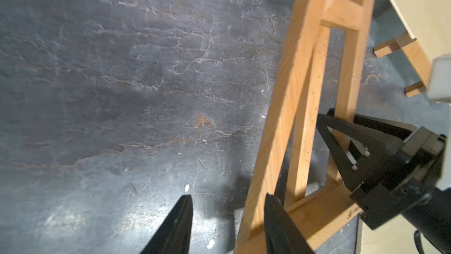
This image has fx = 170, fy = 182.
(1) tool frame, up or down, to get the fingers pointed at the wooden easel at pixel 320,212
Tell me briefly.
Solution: It's down.
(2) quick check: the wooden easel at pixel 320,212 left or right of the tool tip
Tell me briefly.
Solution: My answer: right.
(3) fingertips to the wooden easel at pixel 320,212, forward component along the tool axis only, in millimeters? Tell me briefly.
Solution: 45 mm more.
